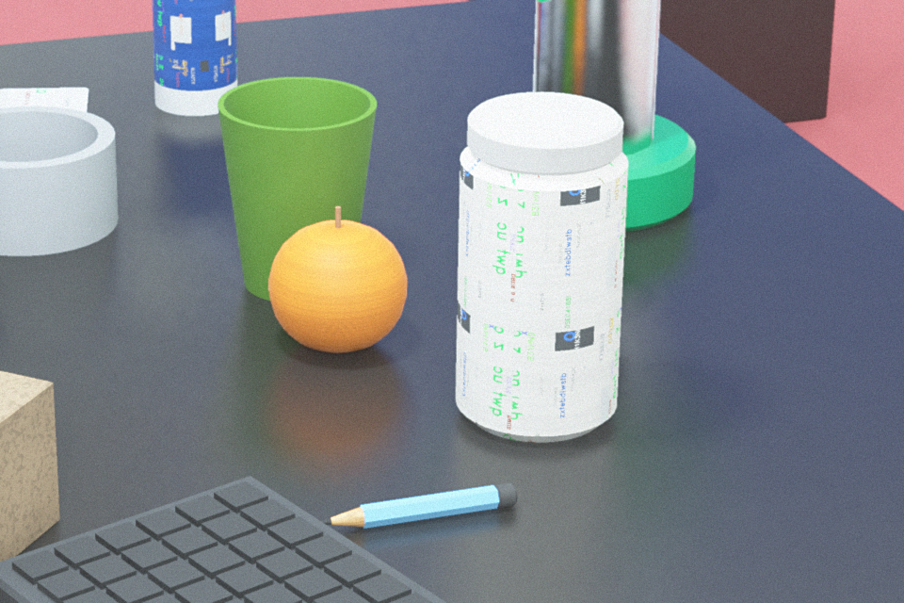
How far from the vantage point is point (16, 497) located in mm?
1055

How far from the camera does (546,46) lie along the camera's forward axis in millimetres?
1383

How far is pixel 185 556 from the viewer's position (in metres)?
1.036

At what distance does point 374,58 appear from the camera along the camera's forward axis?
1.644 metres

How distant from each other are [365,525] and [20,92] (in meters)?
0.575

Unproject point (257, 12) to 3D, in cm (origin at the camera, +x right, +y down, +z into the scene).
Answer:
(-30.0, -44.5, 405.7)

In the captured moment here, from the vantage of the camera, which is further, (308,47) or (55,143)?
(308,47)

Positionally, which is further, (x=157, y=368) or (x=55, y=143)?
(x=55, y=143)

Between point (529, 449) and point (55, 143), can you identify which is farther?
point (55, 143)

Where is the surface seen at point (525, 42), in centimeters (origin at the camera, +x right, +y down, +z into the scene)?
(4.7, -16.5, 167.8)

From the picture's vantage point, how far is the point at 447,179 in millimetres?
1456

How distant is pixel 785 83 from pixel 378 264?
2457 millimetres

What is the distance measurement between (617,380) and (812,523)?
0.123 m

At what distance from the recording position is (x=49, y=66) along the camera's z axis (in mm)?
1620

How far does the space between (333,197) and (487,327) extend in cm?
16.0

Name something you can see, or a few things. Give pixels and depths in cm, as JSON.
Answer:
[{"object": "jar", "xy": [540, 266], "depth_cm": 112.5}]

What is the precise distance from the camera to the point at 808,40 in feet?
11.801

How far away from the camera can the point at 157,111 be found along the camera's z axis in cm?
154.9
